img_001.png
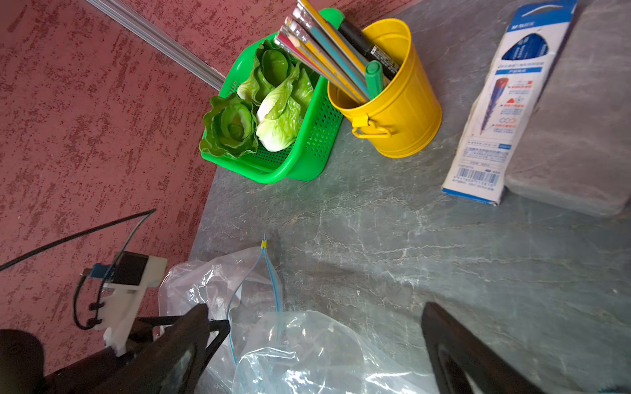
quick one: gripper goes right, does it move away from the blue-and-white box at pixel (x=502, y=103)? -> no
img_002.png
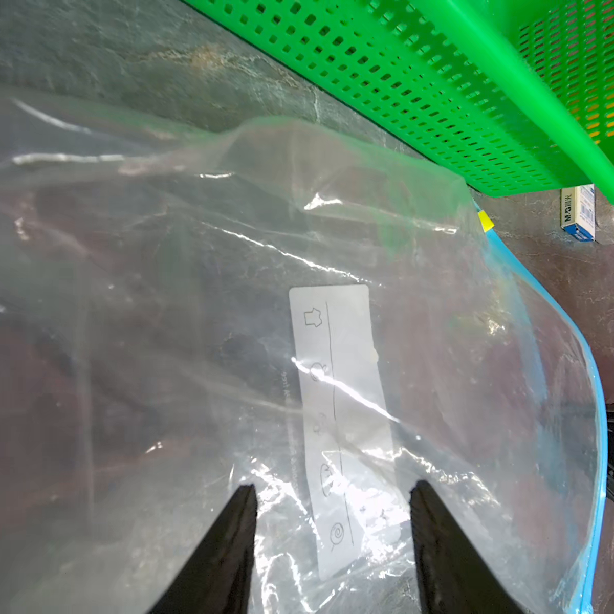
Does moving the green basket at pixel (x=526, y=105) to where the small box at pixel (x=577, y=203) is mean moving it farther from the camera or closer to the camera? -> farther
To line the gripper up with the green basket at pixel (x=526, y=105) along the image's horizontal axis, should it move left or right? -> right
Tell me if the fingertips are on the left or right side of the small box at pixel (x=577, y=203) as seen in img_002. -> left
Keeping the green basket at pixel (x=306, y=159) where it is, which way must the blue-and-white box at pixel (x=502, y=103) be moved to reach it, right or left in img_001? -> left
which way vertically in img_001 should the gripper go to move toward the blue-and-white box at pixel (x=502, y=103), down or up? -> up
